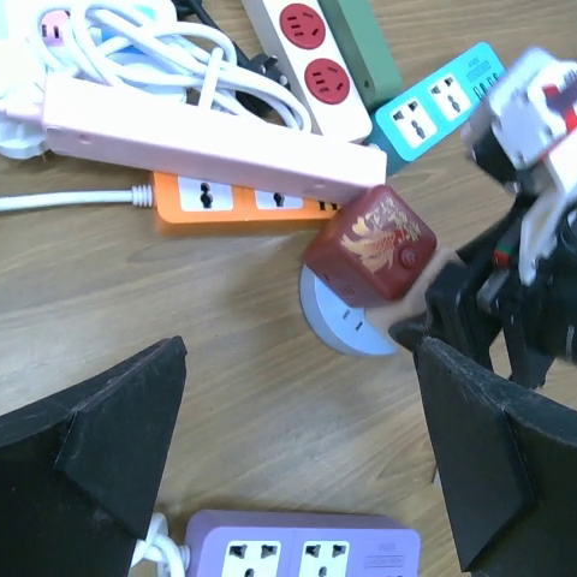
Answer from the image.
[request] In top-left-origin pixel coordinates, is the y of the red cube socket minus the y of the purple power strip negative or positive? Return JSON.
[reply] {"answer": "negative"}
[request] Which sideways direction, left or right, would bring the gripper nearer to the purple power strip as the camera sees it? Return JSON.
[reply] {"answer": "left"}
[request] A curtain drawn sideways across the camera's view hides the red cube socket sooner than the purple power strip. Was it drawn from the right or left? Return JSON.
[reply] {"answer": "right"}
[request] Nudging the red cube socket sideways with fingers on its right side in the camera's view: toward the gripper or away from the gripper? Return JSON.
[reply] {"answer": "toward the gripper"}
